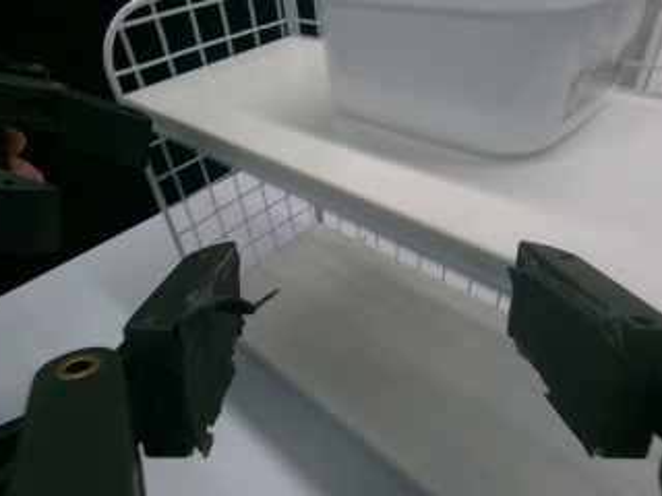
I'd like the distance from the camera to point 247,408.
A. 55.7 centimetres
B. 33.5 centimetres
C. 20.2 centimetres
B
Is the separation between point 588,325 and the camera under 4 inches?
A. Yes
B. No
A
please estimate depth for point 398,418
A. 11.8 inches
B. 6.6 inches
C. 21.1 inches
A
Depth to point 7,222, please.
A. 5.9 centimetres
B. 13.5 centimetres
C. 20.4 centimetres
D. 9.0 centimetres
B
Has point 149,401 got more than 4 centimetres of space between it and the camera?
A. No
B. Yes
B
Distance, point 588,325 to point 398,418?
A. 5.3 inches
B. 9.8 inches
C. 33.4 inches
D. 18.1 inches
B
